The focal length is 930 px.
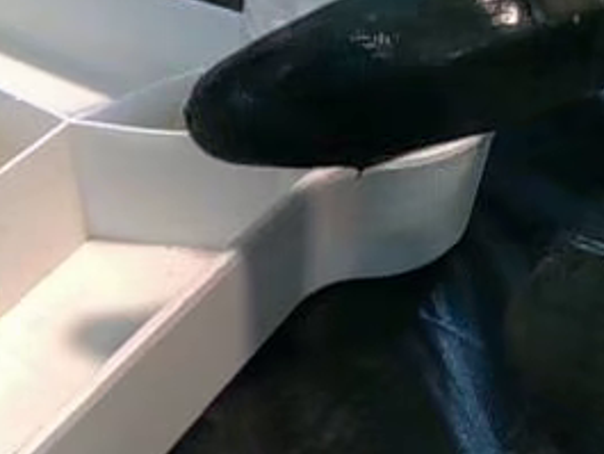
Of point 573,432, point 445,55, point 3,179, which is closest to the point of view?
point 573,432

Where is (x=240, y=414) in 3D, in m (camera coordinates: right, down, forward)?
(-0.011, 0.034, 0.171)

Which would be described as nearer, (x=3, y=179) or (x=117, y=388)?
(x=117, y=388)

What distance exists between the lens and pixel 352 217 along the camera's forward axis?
0.607 ft

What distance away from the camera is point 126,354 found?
144 millimetres

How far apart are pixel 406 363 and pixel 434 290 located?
2.0 cm

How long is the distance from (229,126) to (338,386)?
0.213 feet

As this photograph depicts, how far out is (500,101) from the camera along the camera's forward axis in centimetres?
12.7

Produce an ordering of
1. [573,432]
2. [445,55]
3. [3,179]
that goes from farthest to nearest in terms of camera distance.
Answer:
[3,179], [445,55], [573,432]

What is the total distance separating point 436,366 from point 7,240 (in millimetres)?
86

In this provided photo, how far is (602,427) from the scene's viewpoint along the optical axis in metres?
0.09

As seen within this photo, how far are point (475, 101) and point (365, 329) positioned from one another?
0.229 feet

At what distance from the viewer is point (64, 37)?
240 millimetres

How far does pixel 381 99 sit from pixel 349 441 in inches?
2.74

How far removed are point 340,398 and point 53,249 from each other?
66 millimetres

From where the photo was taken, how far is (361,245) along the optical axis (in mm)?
189

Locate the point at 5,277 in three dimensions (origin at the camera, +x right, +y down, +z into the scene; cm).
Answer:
(-5.9, 1.0, 18.0)

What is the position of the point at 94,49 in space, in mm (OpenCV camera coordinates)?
(-54, -46, 236)

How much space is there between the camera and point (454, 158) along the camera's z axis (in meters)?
0.18

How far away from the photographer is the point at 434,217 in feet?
0.63

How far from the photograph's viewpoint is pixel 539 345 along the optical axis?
0.10 metres

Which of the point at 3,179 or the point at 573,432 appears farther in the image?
the point at 3,179
